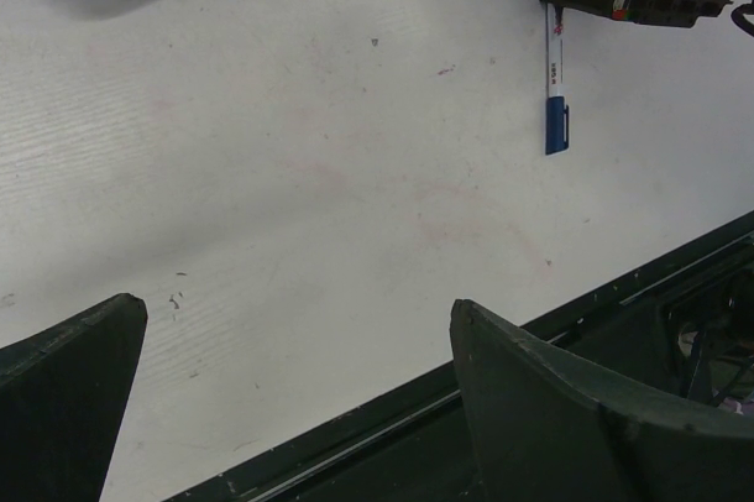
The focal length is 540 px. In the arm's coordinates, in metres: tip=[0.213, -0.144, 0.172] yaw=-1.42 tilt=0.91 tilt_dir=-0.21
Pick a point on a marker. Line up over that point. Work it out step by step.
Marker: pixel (556, 136)
Spot straight below the gripper: (185, 263)
Gap right in the picture ≈ 0.270 m
Gap up in the picture ≈ 0.086 m
Picture right, in the arm's axes = (cos(yaw), sin(yaw)) = (cos(-1.42), sin(-1.42)) = (0.150, -0.989)
Picture up, in the arm's axes = (-sin(yaw), cos(yaw)) = (0.989, 0.150)
Move = gap right · picture right + gap up · picture up = 0.270 · (0.150, -0.989) + 0.086 · (0.989, 0.150) = (0.126, -0.254) m
Goal = tip + move = (0.213, -0.144) + (0.126, -0.254) = (0.339, -0.398) m
Length of the move = √(0.126² + (-0.254)²) = 0.284 m
Lined up already (within 0.02 m)? 0.284 ≥ 0.02, so no
